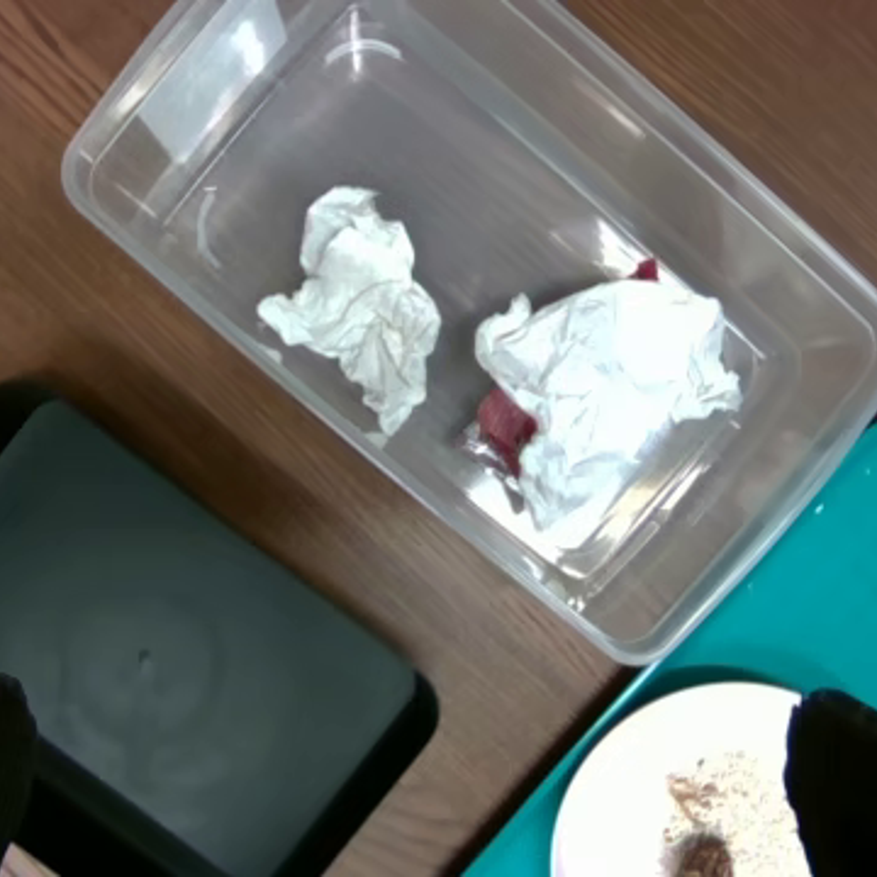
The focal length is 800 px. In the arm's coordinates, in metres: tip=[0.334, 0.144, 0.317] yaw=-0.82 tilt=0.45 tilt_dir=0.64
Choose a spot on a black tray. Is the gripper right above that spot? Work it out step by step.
Black tray: at (123, 619)
Where the gripper would land: (377, 497)
Offset right in the picture ~ -0.132 m
Offset up in the picture ~ -0.065 m
Picture right, in the arm's axes = (cos(yaw), sin(yaw)) = (cos(-0.82), sin(-0.82)) = (0.682, -0.731)
Picture up, in the arm's axes = (-sin(yaw), cos(yaw)) = (0.731, 0.682)
Move = offset right * picture right + offset up * picture up = -0.132 * (0.682, -0.731) + (-0.065) * (0.731, 0.682) = (-0.138, 0.052) m
Target = tip + move = (0.334, 0.144) + (-0.138, 0.052) = (0.196, 0.196) m
Distance to move = sqrt((-0.138)**2 + 0.052**2) = 0.147 m
Lined up (within 0.02 m)? 0.147 >= 0.02, so no
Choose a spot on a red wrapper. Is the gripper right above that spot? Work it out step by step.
Red wrapper: at (507, 432)
Where the gripper would land: (377, 497)
Offset right in the picture ~ 0.061 m
Offset up in the picture ~ 0.036 m
Picture right, in the arm's axes = (cos(yaw), sin(yaw)) = (cos(-0.82), sin(-0.82)) = (0.682, -0.731)
Picture up, in the arm's axes = (-sin(yaw), cos(yaw)) = (0.731, 0.682)
Move = offset right * picture right + offset up * picture up = 0.061 * (0.682, -0.731) + 0.036 * (0.731, 0.682) = (0.068, -0.020) m
Target = tip + move = (0.334, 0.144) + (0.068, -0.020) = (0.402, 0.124) m
Distance to move = sqrt(0.068**2 + (-0.020)**2) = 0.071 m
Lined up (within 0.02 m)? 0.071 >= 0.02, so no
